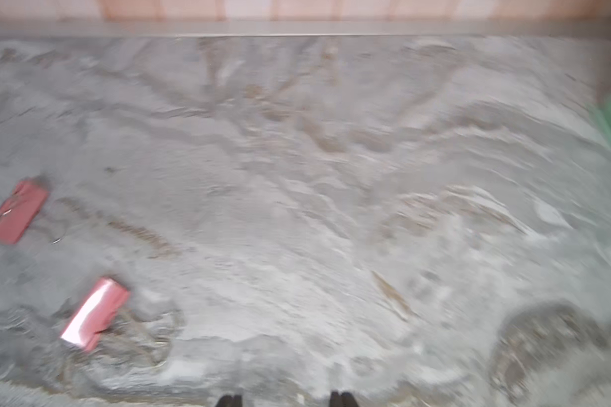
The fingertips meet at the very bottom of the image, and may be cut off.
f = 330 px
1. The pink clip @ (93, 317) on the left side of the tool? True or false?
true
2. With 70 mm more along my pointing direction, would I still be short of the pink clip @ (93, 317)? True or false?
true
